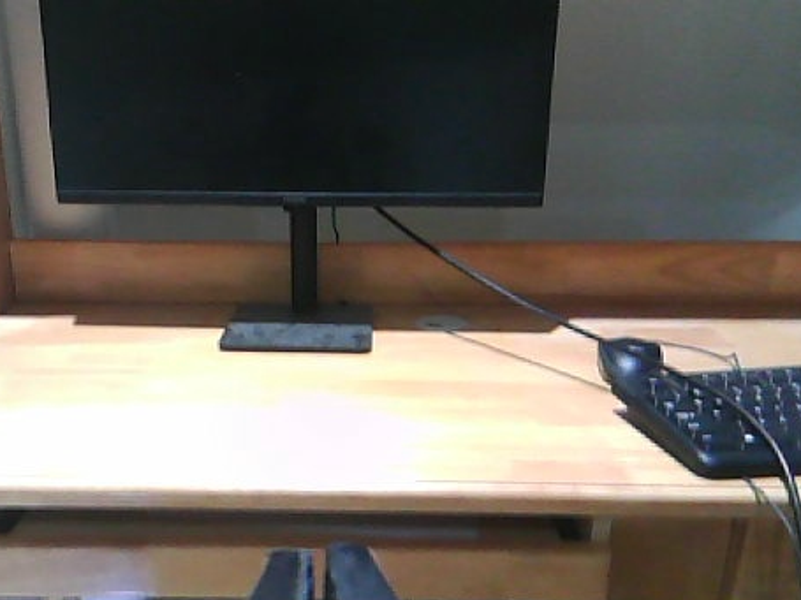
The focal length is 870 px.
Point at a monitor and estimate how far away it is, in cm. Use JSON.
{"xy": [301, 97], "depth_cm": 92.9}
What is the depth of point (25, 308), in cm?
111.9
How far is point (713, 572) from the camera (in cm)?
74.3
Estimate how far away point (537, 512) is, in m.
0.677
